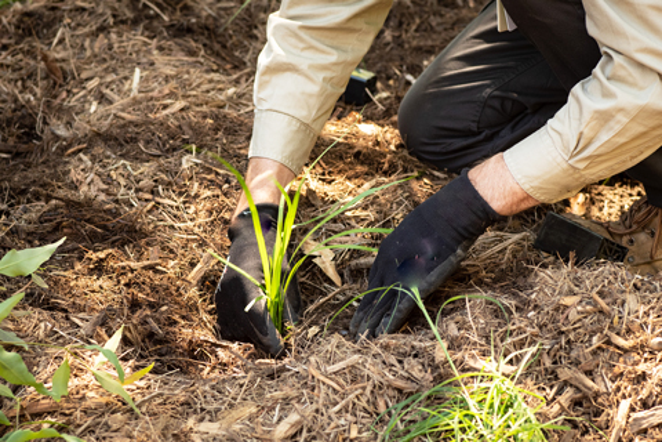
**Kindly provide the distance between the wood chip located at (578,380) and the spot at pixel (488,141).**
About 46cm, straight-line.

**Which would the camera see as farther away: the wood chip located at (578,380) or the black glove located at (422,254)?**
The black glove lies farther out.

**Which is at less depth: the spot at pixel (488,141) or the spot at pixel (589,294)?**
Should be the spot at pixel (589,294).

